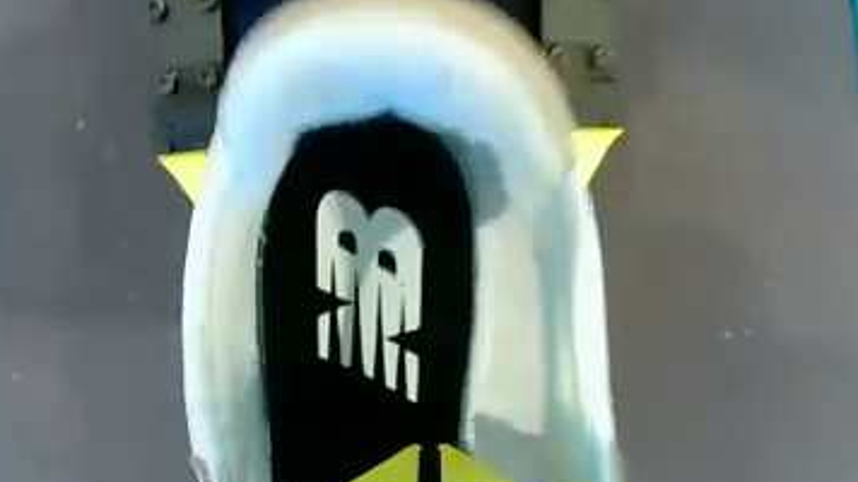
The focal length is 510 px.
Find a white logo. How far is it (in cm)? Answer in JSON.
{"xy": [367, 254], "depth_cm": 13.0}
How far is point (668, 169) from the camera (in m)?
0.178
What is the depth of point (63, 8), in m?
0.154
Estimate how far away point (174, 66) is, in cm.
10.9
